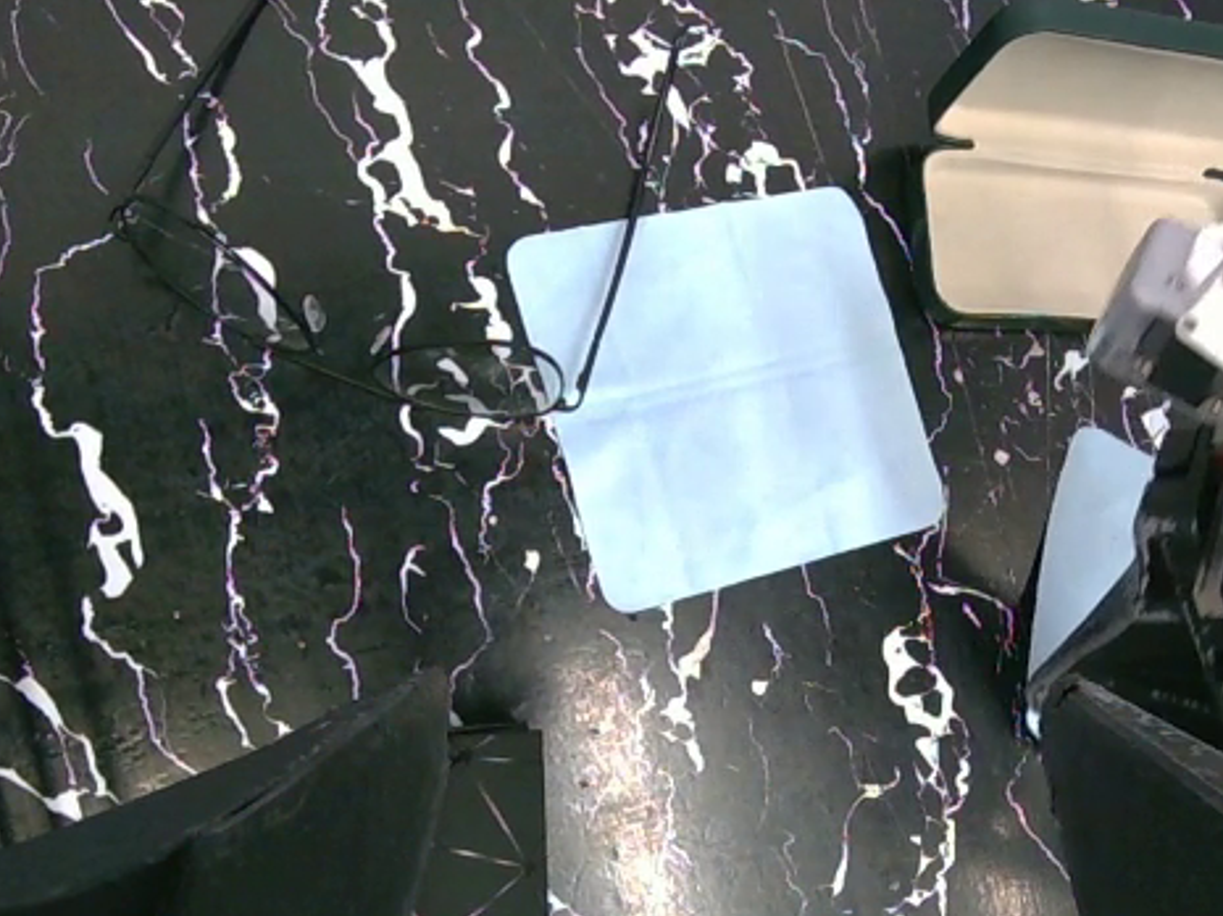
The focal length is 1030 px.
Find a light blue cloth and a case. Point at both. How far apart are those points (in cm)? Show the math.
Light blue cloth: pixel (743, 443), depth ≈ 37.2 cm
Case: pixel (1087, 119), depth ≈ 39.7 cm
Difference in the image plane ≈ 18.6 cm
Depth difference = 39.7 − 37.2 = 2.5 cm
Straight-line distance = √(difference in the image plane² + depth difference²) = √(18.6² + 2.5²) = 18.8 cm
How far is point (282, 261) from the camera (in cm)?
32.6
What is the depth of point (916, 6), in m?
0.418
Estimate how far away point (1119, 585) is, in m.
0.334
